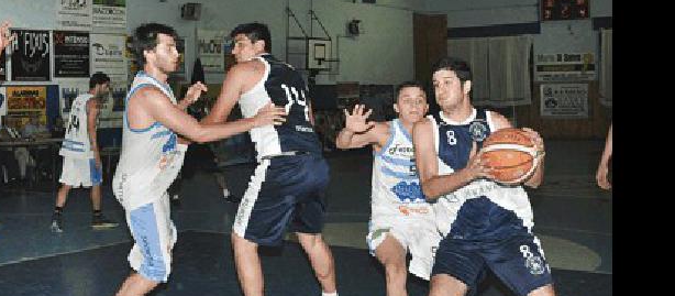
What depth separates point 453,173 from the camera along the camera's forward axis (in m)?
4.35

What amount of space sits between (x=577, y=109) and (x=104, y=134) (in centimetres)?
1511

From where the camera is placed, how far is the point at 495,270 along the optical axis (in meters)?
4.38

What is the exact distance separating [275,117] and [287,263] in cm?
356

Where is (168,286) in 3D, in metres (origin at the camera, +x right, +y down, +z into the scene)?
(-1.32, 1.09, 7.26)

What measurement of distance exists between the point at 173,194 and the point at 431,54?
17.8 meters

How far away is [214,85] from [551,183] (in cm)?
803

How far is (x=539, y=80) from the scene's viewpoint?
1117 inches

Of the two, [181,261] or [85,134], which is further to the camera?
[85,134]

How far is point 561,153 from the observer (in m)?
22.8

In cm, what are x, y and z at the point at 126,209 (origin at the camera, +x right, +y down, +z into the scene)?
(-124, 36, 545)

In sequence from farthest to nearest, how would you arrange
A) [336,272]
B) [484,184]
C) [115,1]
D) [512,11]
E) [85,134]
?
[512,11] → [115,1] → [85,134] → [336,272] → [484,184]

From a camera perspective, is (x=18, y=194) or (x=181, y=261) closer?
(x=181, y=261)

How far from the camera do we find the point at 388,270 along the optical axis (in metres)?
5.56

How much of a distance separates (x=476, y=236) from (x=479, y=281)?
0.36m

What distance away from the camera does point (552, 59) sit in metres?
28.1

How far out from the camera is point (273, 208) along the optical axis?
5504mm

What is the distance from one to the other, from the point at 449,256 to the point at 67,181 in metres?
6.95

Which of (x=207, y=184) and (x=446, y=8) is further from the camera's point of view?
(x=446, y=8)

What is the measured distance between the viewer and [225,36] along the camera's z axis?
21.0 metres

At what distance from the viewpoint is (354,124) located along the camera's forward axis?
550 cm

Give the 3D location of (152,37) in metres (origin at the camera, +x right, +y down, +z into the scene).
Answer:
(-1.06, -0.63, 5.30)

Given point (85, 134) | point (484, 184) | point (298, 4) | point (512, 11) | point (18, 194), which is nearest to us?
point (484, 184)
